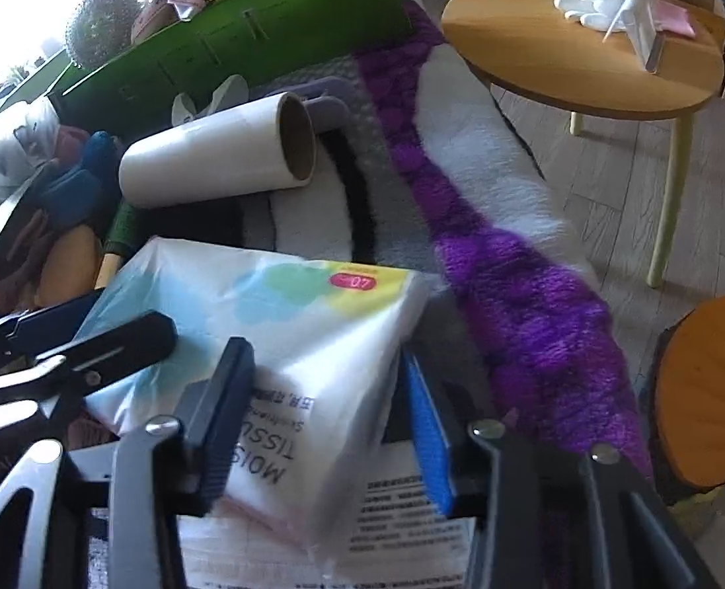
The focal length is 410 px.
From the viewpoint of this shot, is the whole round wooden table at (544, 61) under 100 mm away? (Y/N) N
Please compute the straight-line distance between the spot at (231, 414) and the white glove at (593, 2). 532 mm
How far does the spot at (231, 414) lie from the point of view of this shot? 91 mm
Looking at this photo, what's the depth of the white glove at (593, 2)? 327 mm
Distance of the spot at (436, 267) relative to the whole round wooden table at (544, 61)? 339 mm
How far away from the viewer does the spot at (404, 260) sit? 146 mm
